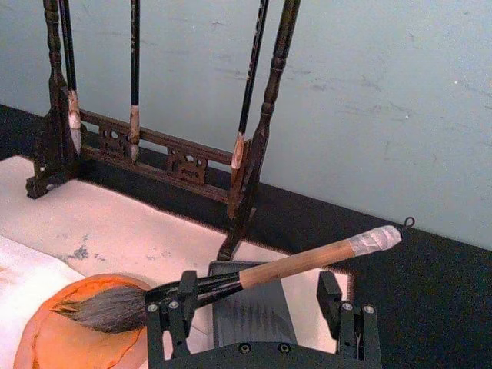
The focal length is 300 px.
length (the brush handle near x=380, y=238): 11.5 cm
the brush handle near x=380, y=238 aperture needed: 1.3 cm
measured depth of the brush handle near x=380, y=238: 20.6 cm
